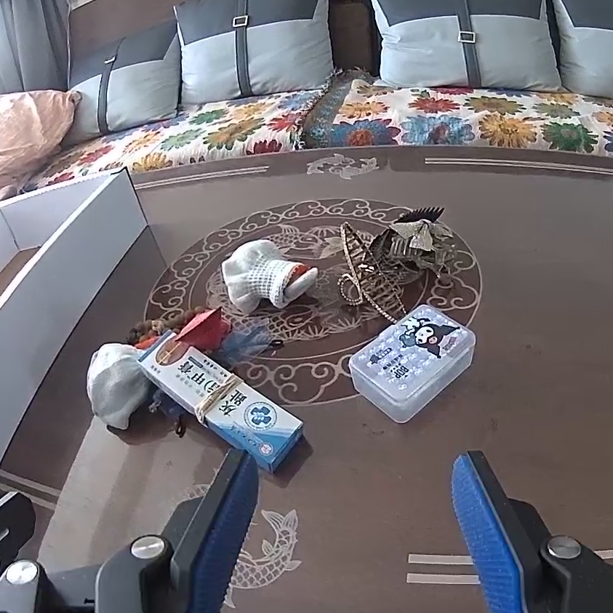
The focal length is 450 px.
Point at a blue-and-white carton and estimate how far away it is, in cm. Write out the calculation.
Pixel: (221, 403)
Edges: (203, 424), (238, 376)
Size in the image = sqrt((238 - 203)^2 + (424 - 376)^2) = 59 px
Actual size: about 4.5 cm
Depth = focal length * actual size / size in the image = 450 * 4.5 / 59 = 34.3 cm
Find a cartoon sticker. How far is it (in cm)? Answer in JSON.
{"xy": [430, 335], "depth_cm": 34.7}
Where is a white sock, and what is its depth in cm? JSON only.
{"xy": [265, 276], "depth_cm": 41.5}
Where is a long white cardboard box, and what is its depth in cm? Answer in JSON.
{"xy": [3, 349], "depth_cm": 34.9}
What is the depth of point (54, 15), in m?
1.23
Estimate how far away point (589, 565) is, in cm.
6.9
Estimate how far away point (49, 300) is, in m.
0.42
